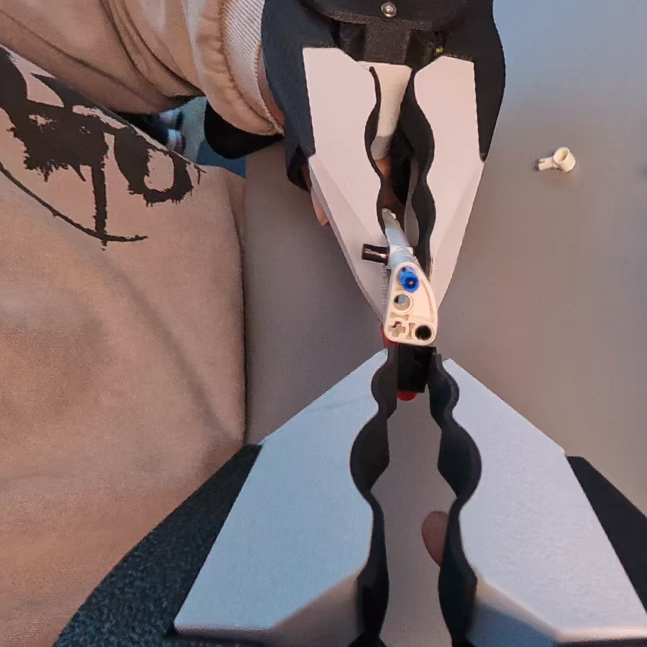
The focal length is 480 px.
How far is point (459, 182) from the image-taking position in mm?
181

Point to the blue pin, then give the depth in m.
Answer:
[407, 276], 0.141 m

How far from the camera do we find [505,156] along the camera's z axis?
250mm

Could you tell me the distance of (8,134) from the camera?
1.055 ft

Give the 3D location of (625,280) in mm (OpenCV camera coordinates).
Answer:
(129, -18, 186)

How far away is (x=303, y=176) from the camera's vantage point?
0.741 feet

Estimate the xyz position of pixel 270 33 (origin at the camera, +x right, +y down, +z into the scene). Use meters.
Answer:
(-0.013, -0.099, 0.197)

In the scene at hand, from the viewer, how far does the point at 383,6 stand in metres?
0.197

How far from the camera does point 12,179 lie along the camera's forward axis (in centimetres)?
31.2

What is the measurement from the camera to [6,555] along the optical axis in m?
0.252

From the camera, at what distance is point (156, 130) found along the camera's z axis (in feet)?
1.629
